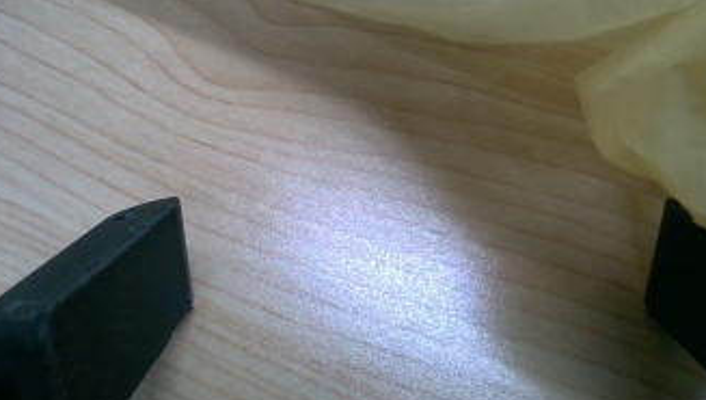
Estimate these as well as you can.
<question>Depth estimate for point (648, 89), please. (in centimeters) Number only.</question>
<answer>7.8</answer>
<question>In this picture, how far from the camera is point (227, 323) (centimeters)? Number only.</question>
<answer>9.8</answer>
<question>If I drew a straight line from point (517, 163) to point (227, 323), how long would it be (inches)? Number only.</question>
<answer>2.9</answer>
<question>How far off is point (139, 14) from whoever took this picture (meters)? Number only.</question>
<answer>0.135</answer>
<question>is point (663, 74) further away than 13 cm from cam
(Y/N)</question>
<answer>N</answer>
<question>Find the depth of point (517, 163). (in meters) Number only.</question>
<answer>0.110</answer>
